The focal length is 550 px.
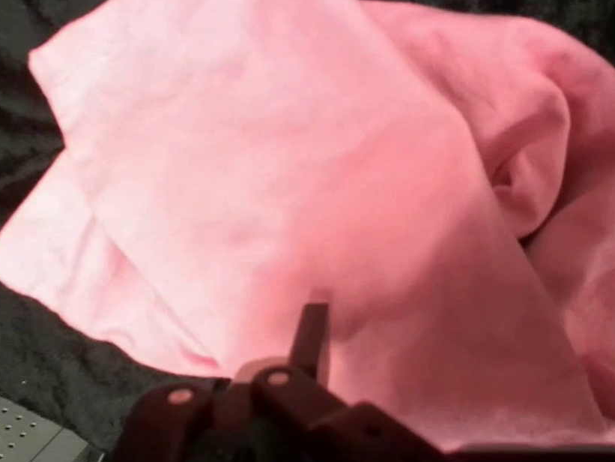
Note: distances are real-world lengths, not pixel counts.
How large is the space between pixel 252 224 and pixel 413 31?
7.7cm

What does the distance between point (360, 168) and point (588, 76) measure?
0.236 ft

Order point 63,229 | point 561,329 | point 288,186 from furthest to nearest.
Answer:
point 63,229 → point 288,186 → point 561,329

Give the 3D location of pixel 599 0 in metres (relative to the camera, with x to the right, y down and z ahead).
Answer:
(0.095, -0.075, 0.172)

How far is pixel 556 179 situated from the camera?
162mm

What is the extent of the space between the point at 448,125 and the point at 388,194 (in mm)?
26

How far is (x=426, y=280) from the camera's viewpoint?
15.6 cm

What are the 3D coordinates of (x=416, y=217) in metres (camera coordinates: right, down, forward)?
(0.032, -0.004, 0.158)

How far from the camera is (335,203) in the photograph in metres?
0.17

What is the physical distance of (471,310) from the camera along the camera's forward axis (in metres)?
0.15

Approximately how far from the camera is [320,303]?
6.68 inches

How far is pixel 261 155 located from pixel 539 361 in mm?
104

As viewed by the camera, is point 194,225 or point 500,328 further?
point 194,225

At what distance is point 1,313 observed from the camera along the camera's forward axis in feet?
0.84

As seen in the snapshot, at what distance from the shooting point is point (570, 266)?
0.16 metres

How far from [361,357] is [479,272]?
43mm

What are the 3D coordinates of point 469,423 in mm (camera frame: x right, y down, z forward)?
(46, 55, 152)

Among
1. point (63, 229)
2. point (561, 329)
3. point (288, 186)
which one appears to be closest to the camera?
point (561, 329)

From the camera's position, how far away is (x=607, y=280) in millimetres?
158

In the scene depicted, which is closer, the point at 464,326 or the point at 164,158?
the point at 464,326

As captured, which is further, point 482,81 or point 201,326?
point 201,326

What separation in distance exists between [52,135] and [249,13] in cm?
9.8

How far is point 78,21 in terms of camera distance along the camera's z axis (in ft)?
0.67
